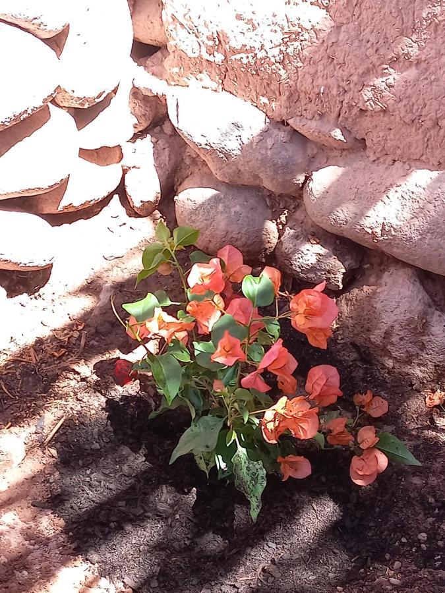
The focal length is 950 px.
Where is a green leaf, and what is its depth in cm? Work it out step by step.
Position in the image: (249, 479)
Edges: (240, 447), (256, 520)
Apparent span = √((256 - 240)² + (520 - 447)²) = 75 px
Real span ≈ 6.9 cm
Depth = focal length · real span / apparent span = 950 · 6.9 / 75 = 87.4 cm
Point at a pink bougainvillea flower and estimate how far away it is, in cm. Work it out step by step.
Position in the image: (313, 313)
Edges: (310, 288), (317, 344)
Apparent span = √((317 - 310)² + (344 - 288)²) = 56 px
Real span ≈ 5.2 cm
Depth = focal length · real span / apparent span = 950 · 5.2 / 56 = 88.2 cm
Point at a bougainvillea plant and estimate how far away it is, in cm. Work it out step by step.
Position in the image: (245, 369)
Edges: (142, 256), (356, 483)
Apparent span = √((356 - 142)² + (483 - 256)²) = 312 px
Real span ≈ 29.7 cm
Depth = focal length · real span / apparent span = 950 · 29.7 / 312 = 90.4 cm
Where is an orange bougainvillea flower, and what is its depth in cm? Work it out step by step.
Position in the image: (290, 420)
Edges: (260, 425), (316, 414)
Apparent span = √((316 - 260)² + (425 - 414)²) = 57 px
Real span ≈ 5.1 cm
Depth = focal length · real span / apparent span = 950 · 5.1 / 57 = 85.0 cm
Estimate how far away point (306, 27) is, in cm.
93.1
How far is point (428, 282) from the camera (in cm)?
98.5
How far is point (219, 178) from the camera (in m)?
1.047
